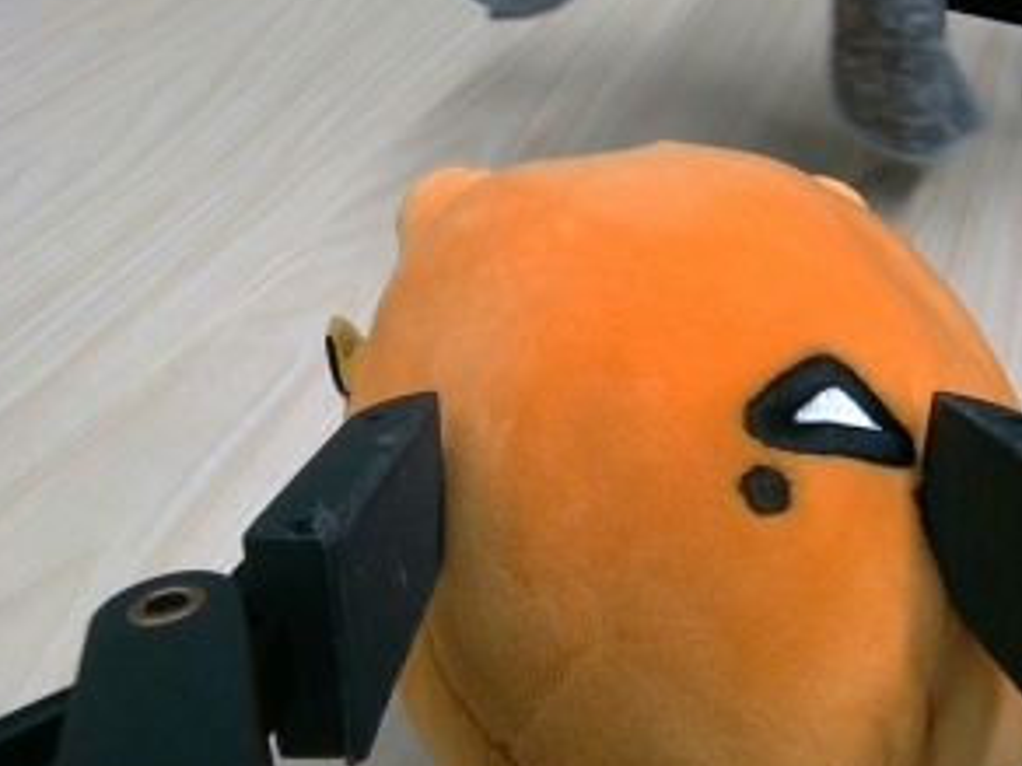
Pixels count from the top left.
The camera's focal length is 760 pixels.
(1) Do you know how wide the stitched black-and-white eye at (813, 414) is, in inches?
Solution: 0.4 in
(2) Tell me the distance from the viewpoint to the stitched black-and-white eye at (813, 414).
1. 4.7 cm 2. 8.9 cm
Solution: 2.
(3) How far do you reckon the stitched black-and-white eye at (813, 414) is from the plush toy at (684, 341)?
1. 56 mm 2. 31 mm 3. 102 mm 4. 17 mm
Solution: 4.
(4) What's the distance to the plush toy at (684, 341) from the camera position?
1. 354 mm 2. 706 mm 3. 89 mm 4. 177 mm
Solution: 3.
